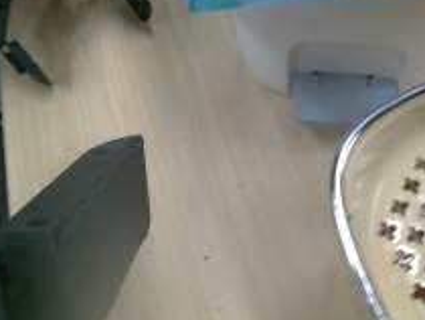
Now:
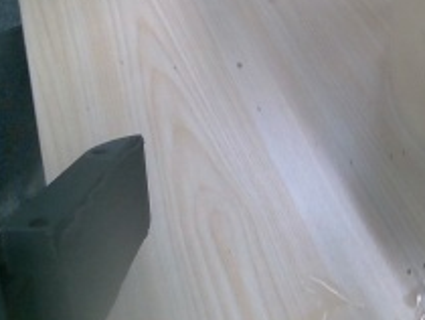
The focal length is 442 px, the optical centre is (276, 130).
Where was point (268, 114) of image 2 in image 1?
[226, 317]
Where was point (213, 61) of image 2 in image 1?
[182, 250]
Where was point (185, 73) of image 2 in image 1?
[155, 260]
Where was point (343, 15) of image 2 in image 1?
[303, 212]
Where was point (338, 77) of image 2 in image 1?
[292, 283]
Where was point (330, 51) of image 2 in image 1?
[288, 252]
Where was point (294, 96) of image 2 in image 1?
[251, 299]
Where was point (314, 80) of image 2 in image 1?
[271, 283]
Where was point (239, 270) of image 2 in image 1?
out of view
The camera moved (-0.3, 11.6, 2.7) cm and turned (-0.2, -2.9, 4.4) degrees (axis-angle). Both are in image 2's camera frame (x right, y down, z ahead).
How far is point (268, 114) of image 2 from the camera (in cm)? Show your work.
Same point in image 1: (226, 317)
Lens distortion: small
With the camera's turn undone = (226, 317) rotated by (0.2, 2.9, -4.4) degrees = (263, 317)
Shift in y = 317 - 114 = 203 px
Pixels from centre = 317 - 130 = 187 px
Depth = (focal length * move down - pixels from centre * move ahead) / shift = (442 * 11.6 - 187 * 2.7) / 203 = (5127.2 - 504.9) / 203 = 4622.3 / 203 = 22.8 cm
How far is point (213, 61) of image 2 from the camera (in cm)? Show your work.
Same point in image 1: (182, 250)
Lens distortion: small
With the camera's turn undone = (182, 250) rotated by (0.2, 2.9, -4.4) degrees = (215, 253)
Shift in y = 253 - 61 = 192 px
Pixels from centre = 253 - 130 = 123 px
Depth = (focal length * move down - pixels from centre * move ahead) / shift = (442 * 11.6 - 123 * 2.7) / 192 = (5127.2 - 332.1) / 192 = 4795.1 / 192 = 25.0 cm
